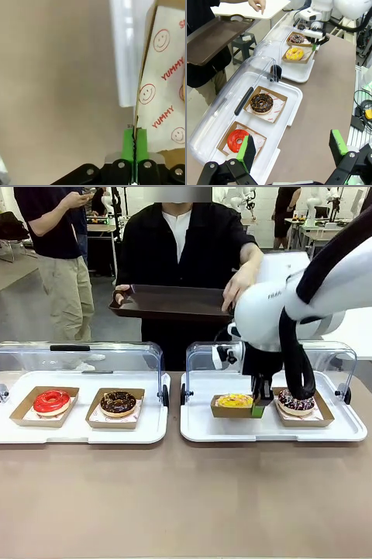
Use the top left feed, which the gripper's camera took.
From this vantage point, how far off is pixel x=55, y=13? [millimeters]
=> ~228 mm
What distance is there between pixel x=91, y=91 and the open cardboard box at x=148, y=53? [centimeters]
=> ~12.7 cm
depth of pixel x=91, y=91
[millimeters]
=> ~256 mm
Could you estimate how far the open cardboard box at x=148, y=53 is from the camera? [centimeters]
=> ~13.9 cm
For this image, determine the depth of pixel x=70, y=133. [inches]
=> ~11.5 in
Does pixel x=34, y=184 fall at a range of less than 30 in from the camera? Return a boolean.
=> true
